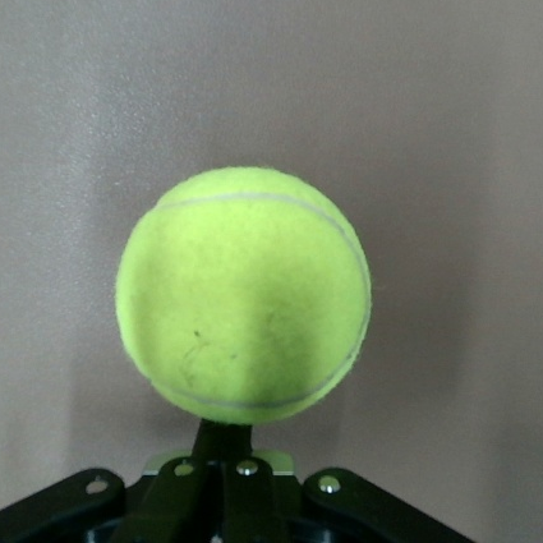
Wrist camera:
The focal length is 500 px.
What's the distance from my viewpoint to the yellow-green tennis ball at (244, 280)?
4.0 in

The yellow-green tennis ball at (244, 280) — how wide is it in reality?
2.3 in

